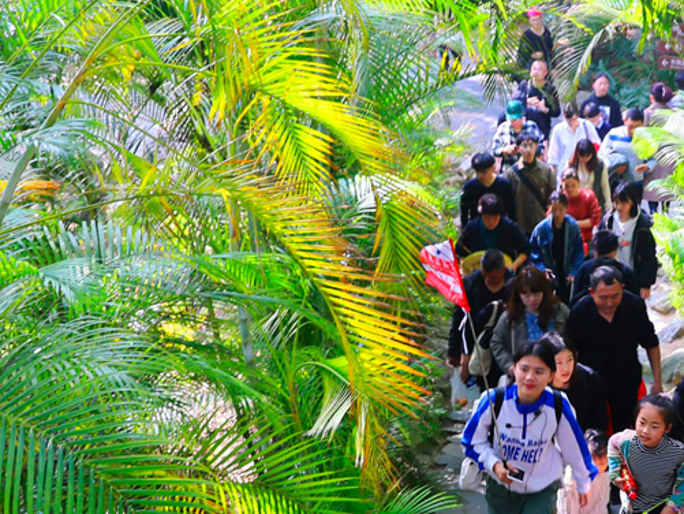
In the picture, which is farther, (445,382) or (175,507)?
(445,382)

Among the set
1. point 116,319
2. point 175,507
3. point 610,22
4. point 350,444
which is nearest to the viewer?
point 175,507

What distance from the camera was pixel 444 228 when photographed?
374 inches

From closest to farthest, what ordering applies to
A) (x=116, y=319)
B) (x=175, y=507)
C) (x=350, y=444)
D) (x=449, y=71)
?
(x=175, y=507) → (x=116, y=319) → (x=350, y=444) → (x=449, y=71)

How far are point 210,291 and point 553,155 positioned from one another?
802cm

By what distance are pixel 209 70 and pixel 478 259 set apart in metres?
3.68

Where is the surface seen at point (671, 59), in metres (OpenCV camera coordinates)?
(5.43, -3.28, 20.58)

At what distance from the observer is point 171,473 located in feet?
12.5

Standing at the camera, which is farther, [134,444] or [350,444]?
[350,444]

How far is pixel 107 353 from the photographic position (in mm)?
4076

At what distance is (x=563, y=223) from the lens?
8.71 metres

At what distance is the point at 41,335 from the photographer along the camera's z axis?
4162 mm

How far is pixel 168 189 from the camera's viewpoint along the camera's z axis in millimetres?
5022

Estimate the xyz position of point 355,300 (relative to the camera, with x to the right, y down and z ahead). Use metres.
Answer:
(0.06, 0.17, 5.14)

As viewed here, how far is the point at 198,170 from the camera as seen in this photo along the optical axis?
5.13m

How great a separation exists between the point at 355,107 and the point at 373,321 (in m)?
2.04

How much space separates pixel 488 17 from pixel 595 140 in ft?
11.0

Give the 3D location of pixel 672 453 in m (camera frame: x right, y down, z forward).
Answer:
(1.46, 0.87, 5.49)

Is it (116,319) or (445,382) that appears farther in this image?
(445,382)

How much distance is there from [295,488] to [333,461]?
1.16 m

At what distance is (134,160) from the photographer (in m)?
5.13

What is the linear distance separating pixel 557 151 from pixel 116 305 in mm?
8285

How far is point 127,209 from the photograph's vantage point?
5.71 metres
